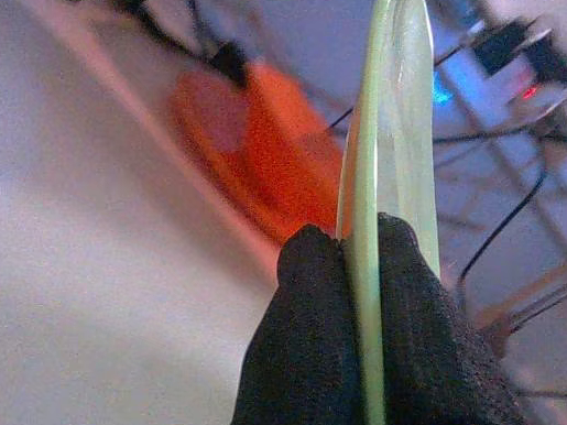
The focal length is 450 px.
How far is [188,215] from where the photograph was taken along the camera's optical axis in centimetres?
24.5

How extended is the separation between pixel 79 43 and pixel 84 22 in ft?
0.105

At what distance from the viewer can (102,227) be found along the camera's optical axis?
0.189 meters

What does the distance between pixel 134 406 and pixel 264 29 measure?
1.613 ft

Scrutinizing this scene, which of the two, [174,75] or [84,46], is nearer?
[84,46]

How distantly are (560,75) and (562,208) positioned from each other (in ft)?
0.593

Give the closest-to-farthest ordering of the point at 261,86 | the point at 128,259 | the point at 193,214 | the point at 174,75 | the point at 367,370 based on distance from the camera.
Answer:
the point at 367,370, the point at 128,259, the point at 193,214, the point at 261,86, the point at 174,75

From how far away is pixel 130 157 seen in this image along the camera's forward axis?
0.236m

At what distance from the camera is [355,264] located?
0.071 meters

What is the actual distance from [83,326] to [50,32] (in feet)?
0.600

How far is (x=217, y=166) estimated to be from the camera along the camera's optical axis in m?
0.299

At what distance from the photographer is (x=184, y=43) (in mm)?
438

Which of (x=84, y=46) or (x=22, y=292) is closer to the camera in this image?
(x=22, y=292)

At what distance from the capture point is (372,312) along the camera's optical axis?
0.213ft

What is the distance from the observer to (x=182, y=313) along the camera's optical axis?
192 mm

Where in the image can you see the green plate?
[396, 115]

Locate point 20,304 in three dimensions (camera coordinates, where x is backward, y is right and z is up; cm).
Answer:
(-13.9, -8.0, -2.8)

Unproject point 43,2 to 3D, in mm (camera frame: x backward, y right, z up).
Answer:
(-268, -141, 123)
